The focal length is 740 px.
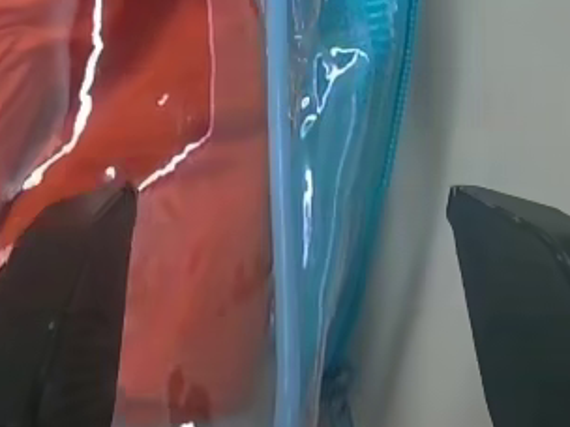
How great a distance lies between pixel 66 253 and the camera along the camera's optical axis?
0.247 feet

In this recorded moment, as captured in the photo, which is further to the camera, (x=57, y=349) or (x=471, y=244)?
(x=471, y=244)

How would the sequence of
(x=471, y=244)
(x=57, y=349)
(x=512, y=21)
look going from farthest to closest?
1. (x=512, y=21)
2. (x=471, y=244)
3. (x=57, y=349)

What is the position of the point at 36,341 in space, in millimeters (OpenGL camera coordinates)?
(-22, -11, -65)

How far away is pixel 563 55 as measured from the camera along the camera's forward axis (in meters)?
0.139

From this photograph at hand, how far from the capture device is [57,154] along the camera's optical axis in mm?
137

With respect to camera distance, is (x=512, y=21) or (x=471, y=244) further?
(x=512, y=21)

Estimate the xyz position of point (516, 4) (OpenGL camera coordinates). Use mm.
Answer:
(44, 40, -141)

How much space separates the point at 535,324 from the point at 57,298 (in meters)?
0.048

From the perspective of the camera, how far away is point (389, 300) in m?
0.128

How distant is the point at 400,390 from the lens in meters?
0.124

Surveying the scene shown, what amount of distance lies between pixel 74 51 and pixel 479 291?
3.66 inches

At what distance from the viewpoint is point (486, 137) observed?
13.5 cm

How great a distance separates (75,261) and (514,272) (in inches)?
1.86

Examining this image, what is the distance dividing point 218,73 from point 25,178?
0.042 m

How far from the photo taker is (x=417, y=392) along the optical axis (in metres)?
0.124

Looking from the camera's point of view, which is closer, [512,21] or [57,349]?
[57,349]

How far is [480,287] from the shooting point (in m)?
0.093

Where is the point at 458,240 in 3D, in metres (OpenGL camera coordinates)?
(0.023, -0.003, -0.100)

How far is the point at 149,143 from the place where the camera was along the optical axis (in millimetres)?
132

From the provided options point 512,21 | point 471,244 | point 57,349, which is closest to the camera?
point 57,349

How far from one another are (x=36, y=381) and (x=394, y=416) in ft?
0.245

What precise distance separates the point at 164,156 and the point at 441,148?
1.95 inches
